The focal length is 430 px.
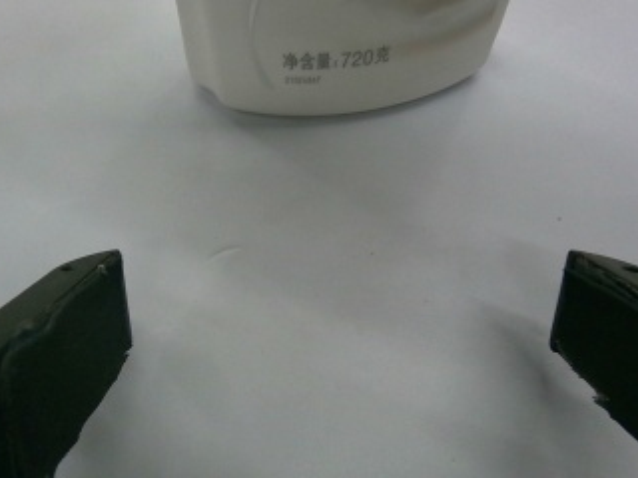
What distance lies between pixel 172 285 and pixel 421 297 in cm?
6.5

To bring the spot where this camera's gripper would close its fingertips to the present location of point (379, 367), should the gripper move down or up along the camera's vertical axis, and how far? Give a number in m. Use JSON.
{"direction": "down", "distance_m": 0.024}

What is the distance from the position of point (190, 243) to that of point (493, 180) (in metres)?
0.090

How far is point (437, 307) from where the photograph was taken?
11.1 cm

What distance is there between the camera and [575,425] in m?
0.099

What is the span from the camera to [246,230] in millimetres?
121

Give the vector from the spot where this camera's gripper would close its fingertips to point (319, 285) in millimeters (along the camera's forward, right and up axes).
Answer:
(0, -4, -6)

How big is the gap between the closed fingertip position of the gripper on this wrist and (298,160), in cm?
3.8

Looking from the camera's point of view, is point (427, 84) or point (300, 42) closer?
point (300, 42)

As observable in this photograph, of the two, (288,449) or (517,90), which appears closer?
(288,449)

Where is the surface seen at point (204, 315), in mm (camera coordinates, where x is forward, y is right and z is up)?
(109, -29, -19)

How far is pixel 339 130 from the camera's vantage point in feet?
0.453

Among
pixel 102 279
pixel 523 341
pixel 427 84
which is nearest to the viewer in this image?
pixel 102 279

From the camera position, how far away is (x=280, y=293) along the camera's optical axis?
11.2cm

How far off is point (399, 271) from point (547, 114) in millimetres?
77

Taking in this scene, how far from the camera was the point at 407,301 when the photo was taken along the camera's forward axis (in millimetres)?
112

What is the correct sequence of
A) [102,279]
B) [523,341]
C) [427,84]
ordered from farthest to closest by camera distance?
[427,84] → [523,341] → [102,279]

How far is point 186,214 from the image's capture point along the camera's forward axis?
0.402 feet

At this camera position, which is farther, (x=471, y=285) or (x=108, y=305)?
(x=471, y=285)

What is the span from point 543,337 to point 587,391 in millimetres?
14

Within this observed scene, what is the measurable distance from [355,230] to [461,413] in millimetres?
52

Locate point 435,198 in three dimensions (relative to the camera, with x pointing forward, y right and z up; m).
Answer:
(0.127, 0.033, 0.012)

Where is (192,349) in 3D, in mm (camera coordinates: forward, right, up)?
(105, -31, -27)

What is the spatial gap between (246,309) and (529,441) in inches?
2.80

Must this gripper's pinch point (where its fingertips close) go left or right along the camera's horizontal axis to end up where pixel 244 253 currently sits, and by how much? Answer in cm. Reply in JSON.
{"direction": "left", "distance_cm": 2.4}

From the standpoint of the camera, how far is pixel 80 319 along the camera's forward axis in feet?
0.225

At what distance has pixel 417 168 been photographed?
5.18 inches
